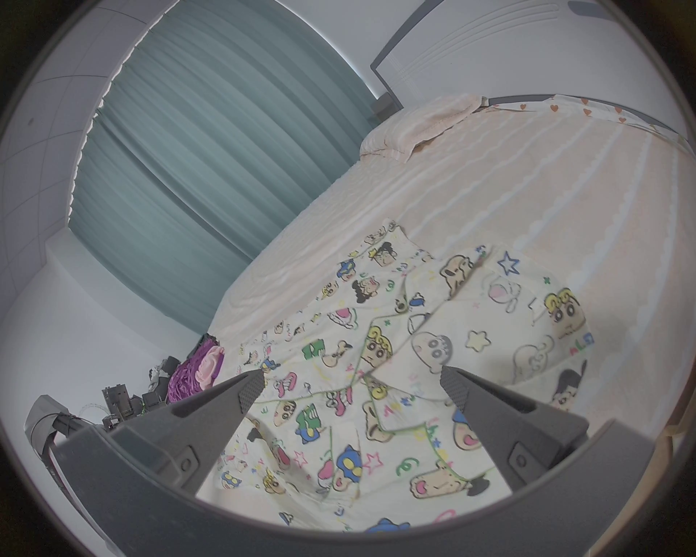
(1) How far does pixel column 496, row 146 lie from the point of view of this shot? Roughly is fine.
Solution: I'd say 286 mm.
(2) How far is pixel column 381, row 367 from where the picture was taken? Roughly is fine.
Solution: Pixel column 381, row 367 sits about 202 mm away.
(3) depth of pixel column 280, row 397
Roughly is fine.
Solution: About 260 mm from the camera.
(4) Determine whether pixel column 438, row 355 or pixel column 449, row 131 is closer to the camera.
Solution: Pixel column 438, row 355 is nearer.
